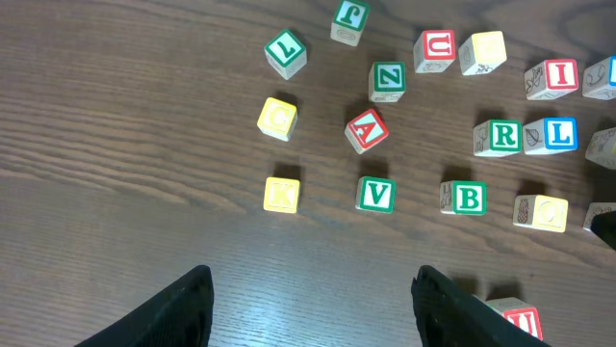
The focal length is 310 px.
Determine the physical width of the yellow block seen at 281,199.
3.0 cm.
I'm curious how wide the red-lettered cube seen at 367,131 is.
3.3 cm.
Next, the distance between the yellow block seen at 281,199 and the small wooden cube seen at 482,52.
23.5 cm.
